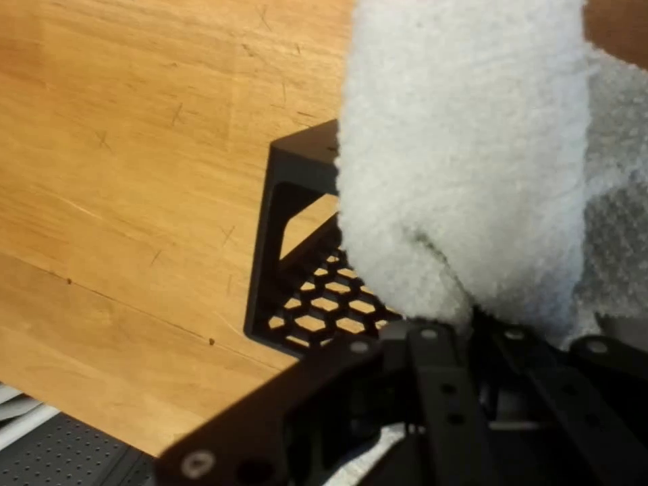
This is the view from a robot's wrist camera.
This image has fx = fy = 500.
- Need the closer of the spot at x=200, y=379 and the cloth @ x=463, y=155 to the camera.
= cloth @ x=463, y=155
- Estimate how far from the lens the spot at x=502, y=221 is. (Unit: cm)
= 12.5
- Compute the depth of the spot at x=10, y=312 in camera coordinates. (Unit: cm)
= 45.9
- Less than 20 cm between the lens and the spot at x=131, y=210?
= no
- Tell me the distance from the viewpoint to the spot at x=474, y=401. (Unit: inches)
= 3.6
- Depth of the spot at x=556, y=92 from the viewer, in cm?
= 11.7
